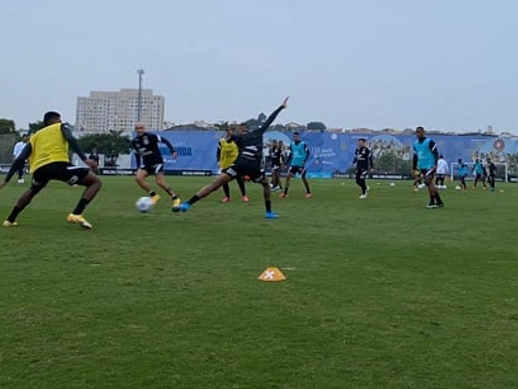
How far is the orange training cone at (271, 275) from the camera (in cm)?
633.2
